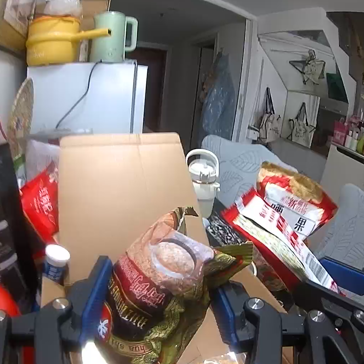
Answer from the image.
Next, the distance between the spot at pixel column 113, row 236 and the open cardboard box located at column 120, row 191. 2.9 inches
Compare the depth of the open cardboard box located at column 120, row 191 and the spot at pixel column 212, row 125; which is closer to the camera? the open cardboard box located at column 120, row 191
How much greater is the camera distance to the spot at pixel column 282, row 59 than to the spot at pixel column 81, row 164? 61.0 inches
I'm checking: the spot at pixel column 113, row 236 further than 5 inches from the camera? Return a boolean. true
Give me the depth of the spot at pixel column 275, row 224. 5.6 inches
